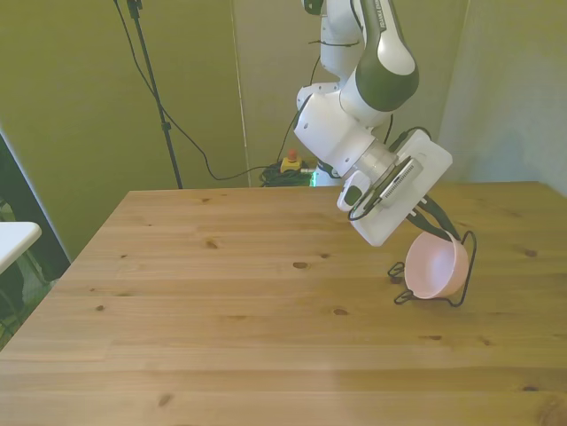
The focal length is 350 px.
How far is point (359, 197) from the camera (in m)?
0.57
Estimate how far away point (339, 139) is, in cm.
55.9
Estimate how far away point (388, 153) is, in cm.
56.8
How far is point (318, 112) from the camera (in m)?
0.56
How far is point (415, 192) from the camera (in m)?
0.58
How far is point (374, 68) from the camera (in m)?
0.51
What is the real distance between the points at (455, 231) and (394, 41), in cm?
31.9
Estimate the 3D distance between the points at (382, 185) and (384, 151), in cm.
5.4
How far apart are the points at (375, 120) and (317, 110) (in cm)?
9.9
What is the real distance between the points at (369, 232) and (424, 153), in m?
0.16
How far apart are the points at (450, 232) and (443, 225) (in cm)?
1.7
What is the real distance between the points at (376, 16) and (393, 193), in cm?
28.7
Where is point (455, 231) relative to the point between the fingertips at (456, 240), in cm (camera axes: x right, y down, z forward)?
-0.7, -1.6, -1.1
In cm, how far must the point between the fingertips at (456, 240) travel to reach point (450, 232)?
2.1
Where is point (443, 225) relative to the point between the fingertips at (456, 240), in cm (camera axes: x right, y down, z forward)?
-2.7, -2.4, -1.0
